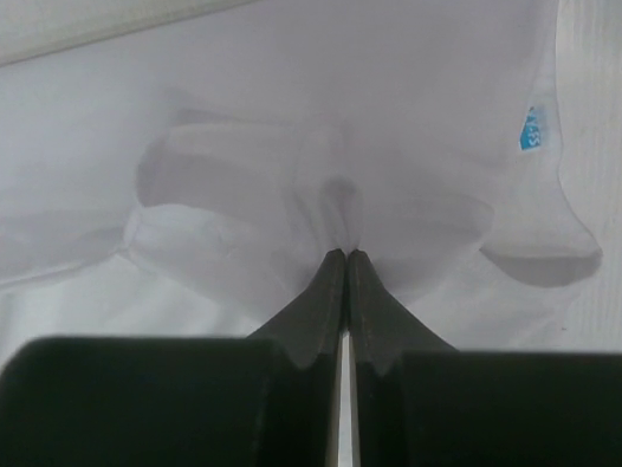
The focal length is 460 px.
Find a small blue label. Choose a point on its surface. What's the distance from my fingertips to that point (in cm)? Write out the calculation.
Where the fingertips would meet: at (343, 265), depth ≈ 14.9 cm
Small blue label: at (531, 133), depth ≈ 23.9 cm
Ahead = object depth - fingertip depth = 23.9 - 14.9 = 9.0 cm
Right of the fingertips ≈ 9.7 cm
Down from the fingertips ≈ -5.8 cm
Distance = √(ahead² + right² + down²) = √(9.0² + 9.7² + (-5.8)²) = 14.4 cm
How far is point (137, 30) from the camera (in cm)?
23.0
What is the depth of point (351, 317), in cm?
9.6
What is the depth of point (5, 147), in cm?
26.3
